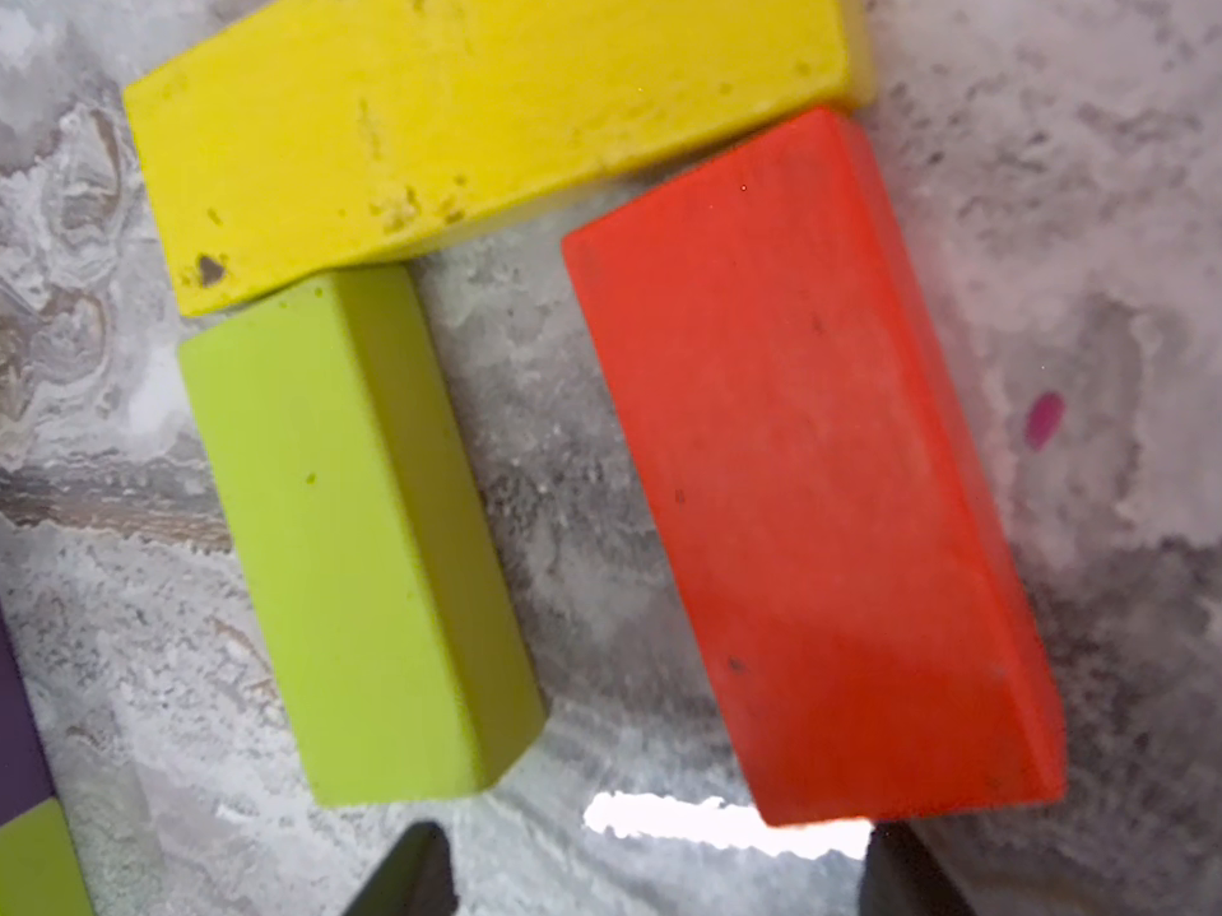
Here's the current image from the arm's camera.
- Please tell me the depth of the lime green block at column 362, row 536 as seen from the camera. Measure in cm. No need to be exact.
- 10 centimeters
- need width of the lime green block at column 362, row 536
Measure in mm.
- 33 millimeters
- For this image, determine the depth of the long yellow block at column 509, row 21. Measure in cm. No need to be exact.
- 8 centimeters
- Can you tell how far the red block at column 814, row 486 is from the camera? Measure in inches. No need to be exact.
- 3 inches
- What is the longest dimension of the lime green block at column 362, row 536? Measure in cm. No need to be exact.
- 6 centimeters
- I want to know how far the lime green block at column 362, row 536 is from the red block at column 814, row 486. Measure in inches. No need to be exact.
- 2 inches
